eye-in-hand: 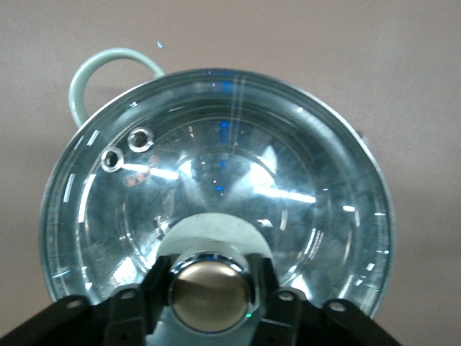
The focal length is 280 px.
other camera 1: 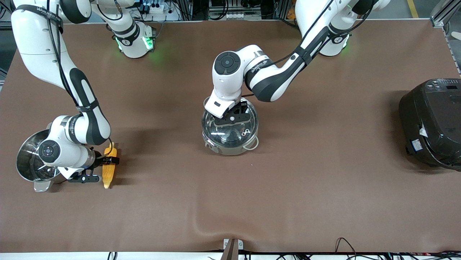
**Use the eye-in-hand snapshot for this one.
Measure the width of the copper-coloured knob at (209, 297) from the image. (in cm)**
4 cm.

